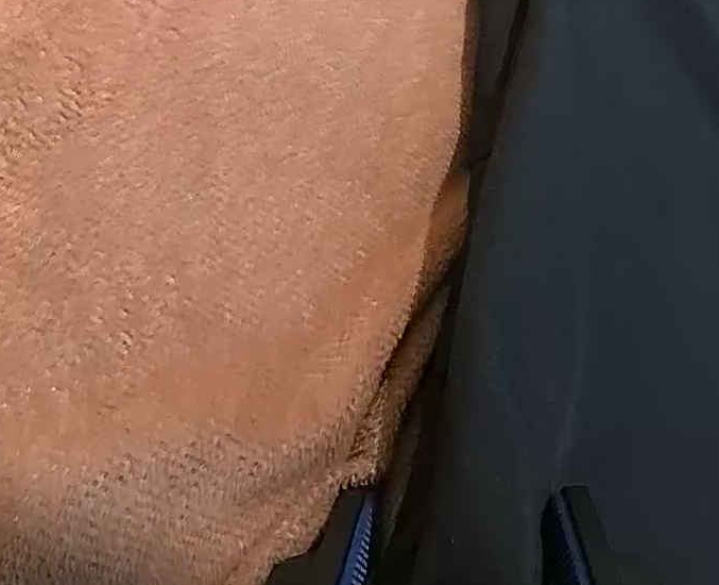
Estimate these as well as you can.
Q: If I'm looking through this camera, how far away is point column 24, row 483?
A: around 8.4 cm
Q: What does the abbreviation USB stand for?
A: Universal Serial Bus
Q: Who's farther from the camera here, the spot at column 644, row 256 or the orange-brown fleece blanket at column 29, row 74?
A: the spot at column 644, row 256
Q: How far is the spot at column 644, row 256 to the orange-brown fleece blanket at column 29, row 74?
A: around 15.2 cm
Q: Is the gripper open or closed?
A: The gripper is open.
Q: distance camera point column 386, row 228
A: around 13.7 cm
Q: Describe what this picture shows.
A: A fuzzy orange-brown cloth lies beside a smooth dark surface, with two dark gripper fingertips with blue ridged inner faces showing at the bottom edge.
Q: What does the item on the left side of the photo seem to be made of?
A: Soft, fuzzy fabric
